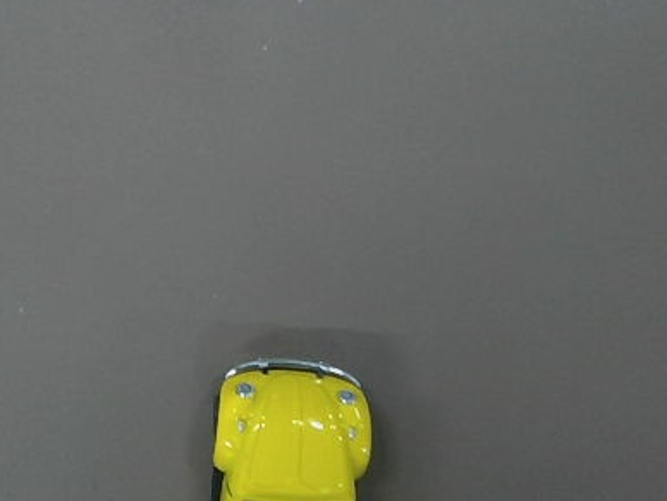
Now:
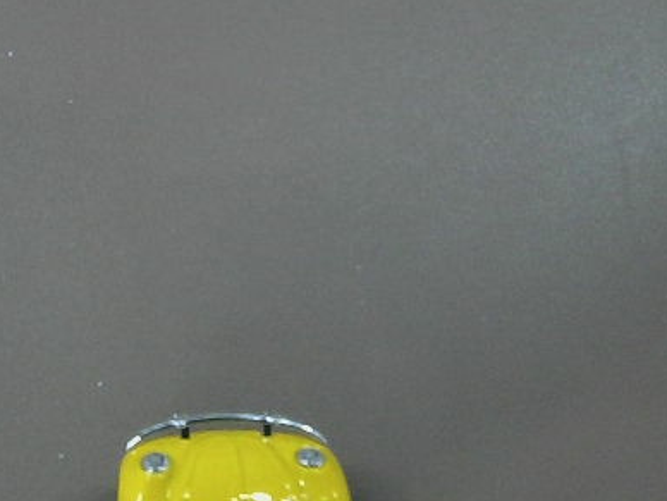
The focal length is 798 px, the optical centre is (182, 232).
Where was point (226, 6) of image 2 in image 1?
out of view
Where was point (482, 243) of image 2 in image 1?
out of view
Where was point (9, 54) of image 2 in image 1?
out of view
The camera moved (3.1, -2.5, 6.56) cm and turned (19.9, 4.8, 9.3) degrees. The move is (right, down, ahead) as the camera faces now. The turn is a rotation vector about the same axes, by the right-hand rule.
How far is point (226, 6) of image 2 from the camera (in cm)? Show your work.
In image 1: out of view, so can't triangulate
Estimated depth ≈ 24.0 cm
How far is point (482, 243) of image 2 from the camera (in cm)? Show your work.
In image 1: out of view, so can't triangulate
Estimated depth ≈ 22.1 cm
